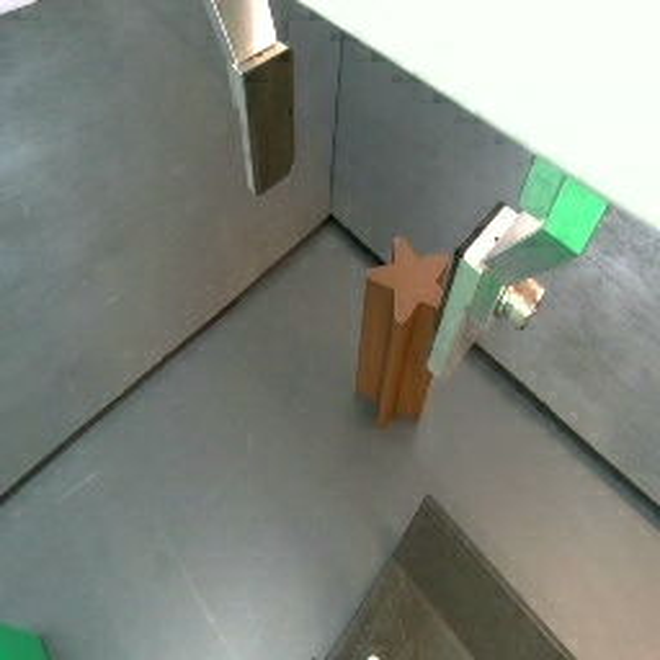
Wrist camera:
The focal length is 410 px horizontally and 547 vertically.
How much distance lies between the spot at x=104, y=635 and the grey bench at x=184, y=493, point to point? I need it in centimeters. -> About 7.6 centimeters apart.
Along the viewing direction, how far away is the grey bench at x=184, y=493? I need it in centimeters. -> Depth: 28.6 centimeters.
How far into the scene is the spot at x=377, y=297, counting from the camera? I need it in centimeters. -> It's 25.3 centimeters away.
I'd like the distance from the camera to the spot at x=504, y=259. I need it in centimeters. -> About 9.9 centimeters from the camera.
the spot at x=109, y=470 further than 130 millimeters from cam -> Yep
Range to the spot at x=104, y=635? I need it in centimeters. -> I'd estimate 24.5 centimeters.
